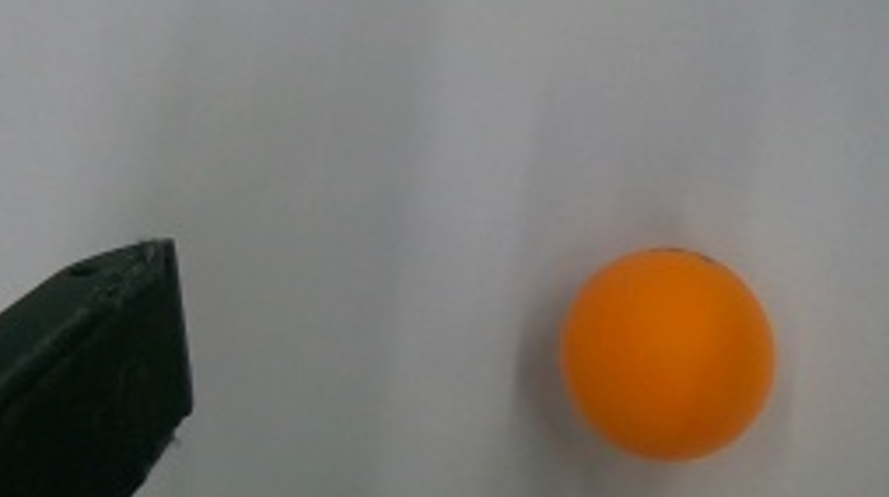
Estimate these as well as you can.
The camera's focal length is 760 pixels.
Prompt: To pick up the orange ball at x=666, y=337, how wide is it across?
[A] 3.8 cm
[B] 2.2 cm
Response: A

